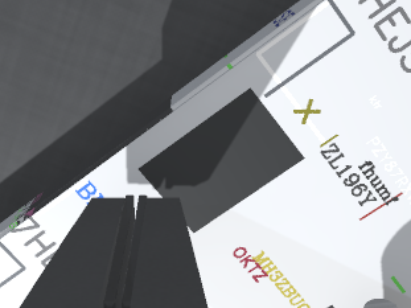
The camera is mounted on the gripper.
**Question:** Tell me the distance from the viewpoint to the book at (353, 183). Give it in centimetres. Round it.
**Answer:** roughly 13 cm

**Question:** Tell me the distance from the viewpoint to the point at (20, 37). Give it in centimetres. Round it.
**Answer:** roughly 12 cm

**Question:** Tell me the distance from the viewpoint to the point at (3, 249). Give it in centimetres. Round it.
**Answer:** roughly 13 cm

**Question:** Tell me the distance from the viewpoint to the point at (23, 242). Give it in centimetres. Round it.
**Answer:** roughly 13 cm

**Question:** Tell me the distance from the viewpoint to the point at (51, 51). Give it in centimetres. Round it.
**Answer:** roughly 12 cm

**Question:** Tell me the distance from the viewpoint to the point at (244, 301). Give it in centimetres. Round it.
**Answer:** roughly 14 cm

